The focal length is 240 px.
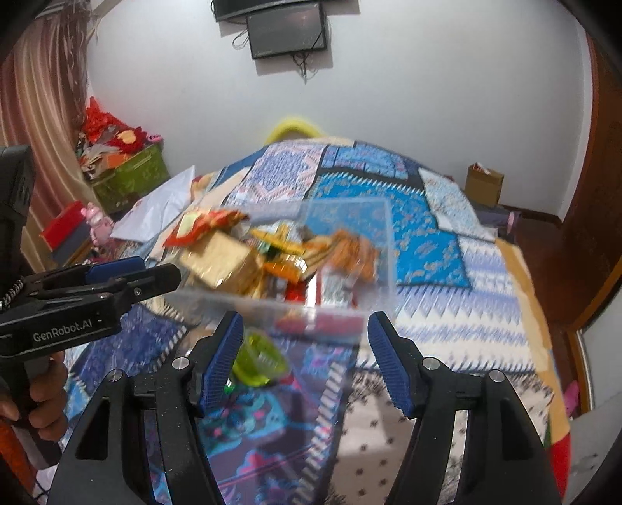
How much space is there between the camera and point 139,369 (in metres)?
0.227

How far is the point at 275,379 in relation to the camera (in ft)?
0.688

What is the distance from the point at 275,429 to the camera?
6.64 inches

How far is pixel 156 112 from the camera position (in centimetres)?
120.3

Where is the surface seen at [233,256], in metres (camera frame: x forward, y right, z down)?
(0.231, -0.070, -0.002)

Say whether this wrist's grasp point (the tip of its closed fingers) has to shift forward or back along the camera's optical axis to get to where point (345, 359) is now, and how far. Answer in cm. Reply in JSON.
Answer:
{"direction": "forward", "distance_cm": 8.8}

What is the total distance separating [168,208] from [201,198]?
1.269 ft

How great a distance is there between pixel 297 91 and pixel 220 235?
1.200 metres

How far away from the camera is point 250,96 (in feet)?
3.683

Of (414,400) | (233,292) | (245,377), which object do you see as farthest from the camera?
(233,292)

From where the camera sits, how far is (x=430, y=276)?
0.892 feet

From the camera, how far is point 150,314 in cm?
30.8

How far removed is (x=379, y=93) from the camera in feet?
3.278

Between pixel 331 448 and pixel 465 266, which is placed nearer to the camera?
pixel 331 448

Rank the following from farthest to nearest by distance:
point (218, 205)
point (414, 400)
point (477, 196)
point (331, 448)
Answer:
point (477, 196)
point (218, 205)
point (331, 448)
point (414, 400)

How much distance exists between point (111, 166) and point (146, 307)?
1.309 meters

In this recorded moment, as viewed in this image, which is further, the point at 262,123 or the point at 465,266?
the point at 262,123

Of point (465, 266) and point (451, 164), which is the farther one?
point (451, 164)

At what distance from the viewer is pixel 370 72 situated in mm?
924

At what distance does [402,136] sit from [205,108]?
3.887 feet

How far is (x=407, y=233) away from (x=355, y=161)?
0.240m

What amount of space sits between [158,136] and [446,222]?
5.940 feet

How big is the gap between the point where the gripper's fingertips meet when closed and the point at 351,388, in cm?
11.1

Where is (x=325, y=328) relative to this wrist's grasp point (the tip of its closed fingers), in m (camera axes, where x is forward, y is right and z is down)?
(0.087, 0.019, 0.029)

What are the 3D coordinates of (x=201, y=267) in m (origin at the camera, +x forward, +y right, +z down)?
(0.228, -0.103, 0.010)

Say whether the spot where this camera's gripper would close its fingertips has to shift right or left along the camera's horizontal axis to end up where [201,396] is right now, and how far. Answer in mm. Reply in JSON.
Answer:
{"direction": "left", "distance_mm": 34}

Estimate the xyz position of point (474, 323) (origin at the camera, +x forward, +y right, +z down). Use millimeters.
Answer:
(209, 187, 72)
